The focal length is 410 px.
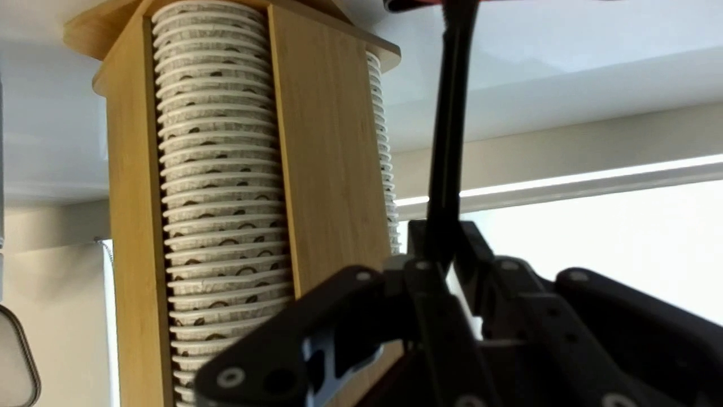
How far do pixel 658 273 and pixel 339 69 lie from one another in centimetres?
99.9

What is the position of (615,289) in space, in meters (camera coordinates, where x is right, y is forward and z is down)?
(0.069, 0.114, 0.023)

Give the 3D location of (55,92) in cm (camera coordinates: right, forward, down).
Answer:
(-35.9, 48.2, -13.1)

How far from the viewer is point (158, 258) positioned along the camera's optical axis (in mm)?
275

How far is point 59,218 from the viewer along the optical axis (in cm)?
115.3

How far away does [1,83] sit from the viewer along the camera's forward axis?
447mm

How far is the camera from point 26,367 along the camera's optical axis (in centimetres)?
40.6

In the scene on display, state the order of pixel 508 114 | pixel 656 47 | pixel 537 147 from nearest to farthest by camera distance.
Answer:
1. pixel 656 47
2. pixel 508 114
3. pixel 537 147

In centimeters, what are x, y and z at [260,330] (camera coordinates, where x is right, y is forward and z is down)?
(-2.4, 9.7, 3.0)

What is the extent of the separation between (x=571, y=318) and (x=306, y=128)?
0.240 meters

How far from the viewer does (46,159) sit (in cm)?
72.8

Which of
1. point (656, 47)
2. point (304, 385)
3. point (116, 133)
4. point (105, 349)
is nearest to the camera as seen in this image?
point (304, 385)

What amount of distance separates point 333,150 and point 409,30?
0.192m

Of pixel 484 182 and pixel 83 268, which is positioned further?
pixel 83 268

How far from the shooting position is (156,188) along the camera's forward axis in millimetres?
283

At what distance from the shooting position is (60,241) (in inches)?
45.49

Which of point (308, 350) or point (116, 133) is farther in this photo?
point (116, 133)

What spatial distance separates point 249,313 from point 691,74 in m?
0.801

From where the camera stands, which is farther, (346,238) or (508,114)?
(508,114)

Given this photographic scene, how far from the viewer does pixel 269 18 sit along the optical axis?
303 mm

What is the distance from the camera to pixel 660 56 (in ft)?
1.956

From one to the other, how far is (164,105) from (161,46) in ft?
0.154
